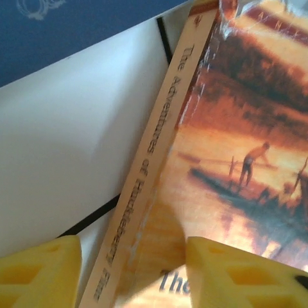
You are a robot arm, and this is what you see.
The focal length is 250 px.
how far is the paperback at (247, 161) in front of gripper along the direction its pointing 1.3 centimeters
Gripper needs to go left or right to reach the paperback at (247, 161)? right
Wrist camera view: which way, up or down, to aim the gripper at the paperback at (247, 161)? up
